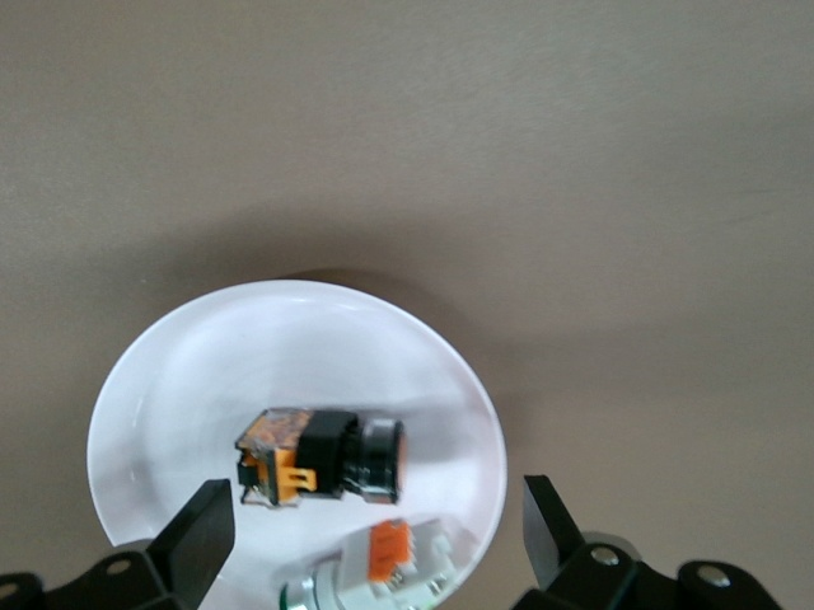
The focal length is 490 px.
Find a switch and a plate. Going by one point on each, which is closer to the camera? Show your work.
Switch: pixel (319, 454), depth ≈ 19.6 cm
Plate: pixel (165, 393), depth ≈ 22.3 cm
Depths: 19.6 < 22.3
Answer: switch
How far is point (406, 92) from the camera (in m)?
0.197
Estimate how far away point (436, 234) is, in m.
0.211
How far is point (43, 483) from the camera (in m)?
0.237
